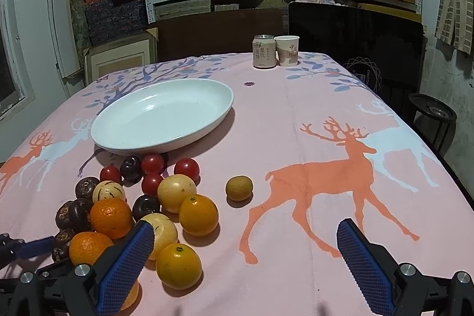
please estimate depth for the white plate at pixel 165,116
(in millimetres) Close to 398 mm.
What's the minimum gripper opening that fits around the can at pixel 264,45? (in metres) Something like 0.064 m.
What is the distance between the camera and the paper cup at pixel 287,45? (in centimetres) Depth: 57.4 cm.
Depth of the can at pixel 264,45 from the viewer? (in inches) That's 22.3 in.
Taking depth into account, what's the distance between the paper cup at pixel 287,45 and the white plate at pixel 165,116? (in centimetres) My estimate is 39.2 cm.
